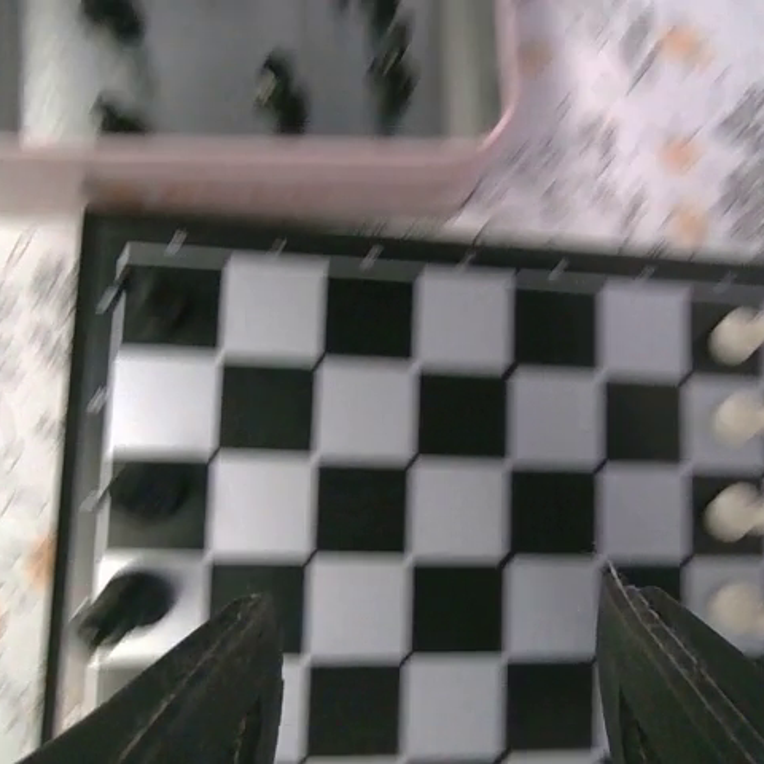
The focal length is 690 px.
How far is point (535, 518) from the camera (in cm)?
22.9
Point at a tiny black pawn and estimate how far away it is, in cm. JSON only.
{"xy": [136, 600], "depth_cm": 20.3}
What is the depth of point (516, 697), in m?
0.223
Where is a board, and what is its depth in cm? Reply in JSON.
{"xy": [416, 406], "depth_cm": 22.7}
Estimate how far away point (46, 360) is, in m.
0.227
